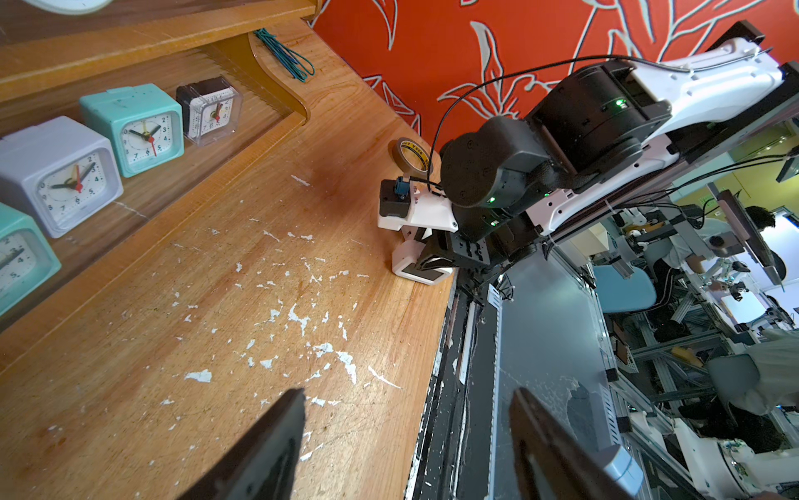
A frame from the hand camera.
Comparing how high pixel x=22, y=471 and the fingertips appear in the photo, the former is lower.
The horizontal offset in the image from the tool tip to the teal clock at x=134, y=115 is 0.224 m left.
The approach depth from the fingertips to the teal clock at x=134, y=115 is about 0.189 m.
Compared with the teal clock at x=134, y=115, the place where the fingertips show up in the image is lower.
